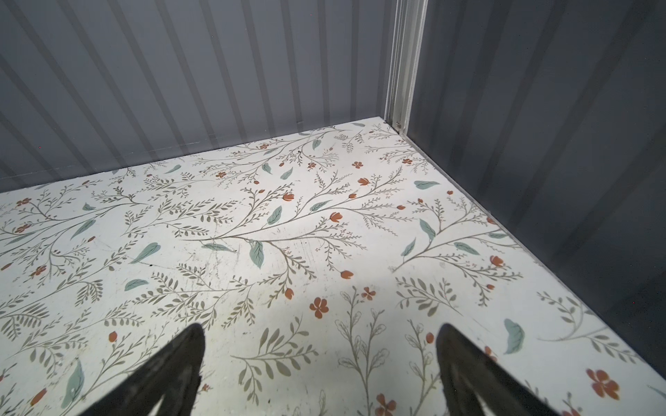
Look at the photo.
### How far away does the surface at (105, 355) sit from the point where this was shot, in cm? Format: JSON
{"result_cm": 19.2}

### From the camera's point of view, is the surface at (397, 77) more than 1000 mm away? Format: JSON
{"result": false}

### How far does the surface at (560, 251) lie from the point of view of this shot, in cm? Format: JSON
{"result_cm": 24.2}

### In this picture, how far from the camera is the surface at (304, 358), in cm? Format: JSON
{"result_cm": 18.0}

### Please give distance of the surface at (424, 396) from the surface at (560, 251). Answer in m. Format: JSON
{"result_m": 0.212}

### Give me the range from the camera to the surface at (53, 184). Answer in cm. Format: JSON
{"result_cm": 38.4}

